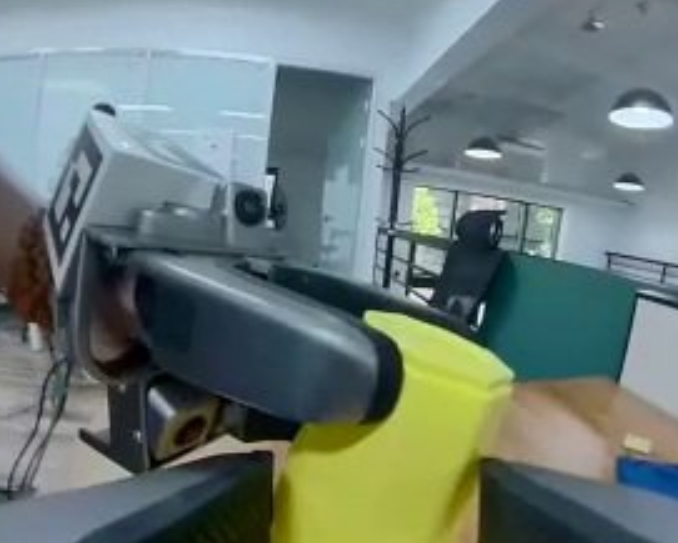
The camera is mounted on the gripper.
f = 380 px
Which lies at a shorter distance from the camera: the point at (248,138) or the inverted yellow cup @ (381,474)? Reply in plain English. I'd say the inverted yellow cup @ (381,474).
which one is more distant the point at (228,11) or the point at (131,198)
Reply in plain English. My answer is the point at (228,11).
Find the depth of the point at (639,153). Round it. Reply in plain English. About 4.7 metres from the camera.
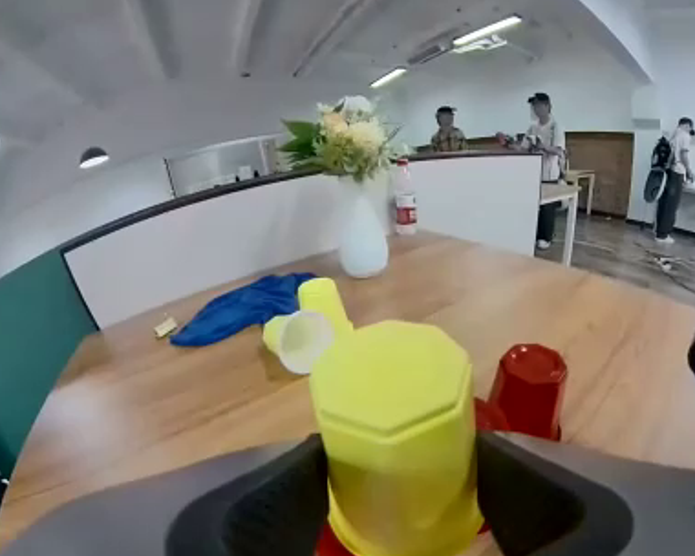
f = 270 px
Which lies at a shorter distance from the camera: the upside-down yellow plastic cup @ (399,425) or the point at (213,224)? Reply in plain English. I'd say the upside-down yellow plastic cup @ (399,425).
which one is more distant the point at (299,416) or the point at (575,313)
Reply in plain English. My answer is the point at (575,313).
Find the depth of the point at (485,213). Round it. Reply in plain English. About 1.0 metres from the camera.
